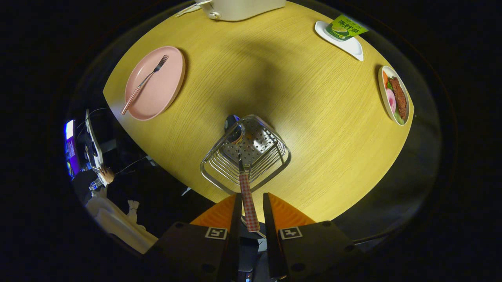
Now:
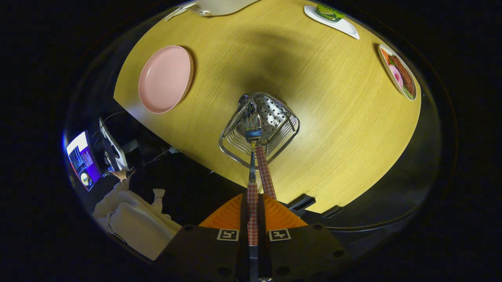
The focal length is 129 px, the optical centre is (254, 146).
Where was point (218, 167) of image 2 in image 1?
[196, 185]
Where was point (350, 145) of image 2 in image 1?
[334, 171]
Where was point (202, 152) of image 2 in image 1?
[180, 168]
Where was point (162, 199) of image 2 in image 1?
[136, 210]
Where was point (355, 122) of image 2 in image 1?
[342, 149]
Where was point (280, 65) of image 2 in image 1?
[275, 86]
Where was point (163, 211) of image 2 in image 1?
[138, 222]
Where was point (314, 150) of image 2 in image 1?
[297, 175]
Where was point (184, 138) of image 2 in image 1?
[163, 151]
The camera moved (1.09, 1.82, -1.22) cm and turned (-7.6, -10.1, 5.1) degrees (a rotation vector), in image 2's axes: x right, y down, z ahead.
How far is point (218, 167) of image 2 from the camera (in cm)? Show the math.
Same point in image 1: (196, 185)
Lens distortion: too large to triangulate
Depth: about 32.0 cm
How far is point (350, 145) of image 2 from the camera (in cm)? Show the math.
Same point in image 1: (334, 171)
Lens distortion: too large to triangulate
Depth: about 22.7 cm
